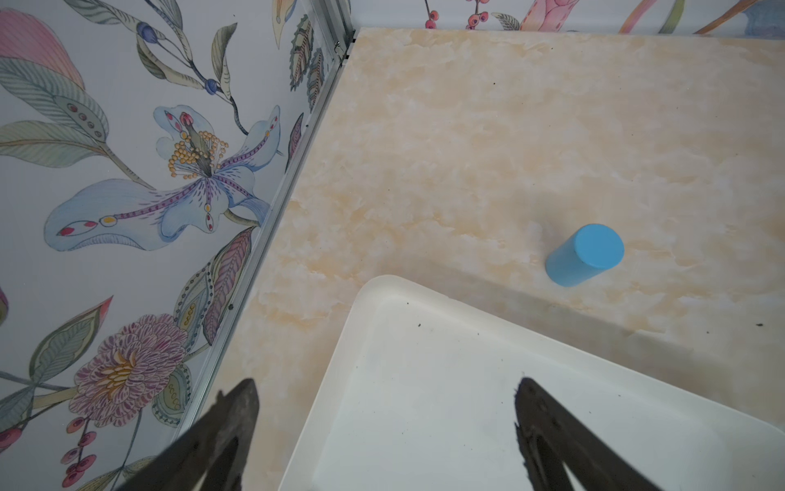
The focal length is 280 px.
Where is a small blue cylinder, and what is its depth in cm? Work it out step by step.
Position in the image: (590, 253)
Edges: (573, 234), (594, 276)
Apparent size = √((594 − 573)² + (276 − 234)²) = 47 px
Physical size ≈ 3.0 cm
Distance from the camera = focal length × physical size / apparent size = 280 × 3.0 / 47 = 17.9 cm
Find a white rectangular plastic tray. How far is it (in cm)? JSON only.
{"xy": [410, 423], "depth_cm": 21.4}
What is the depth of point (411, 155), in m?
0.30
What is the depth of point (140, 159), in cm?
22.2
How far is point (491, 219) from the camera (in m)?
0.26
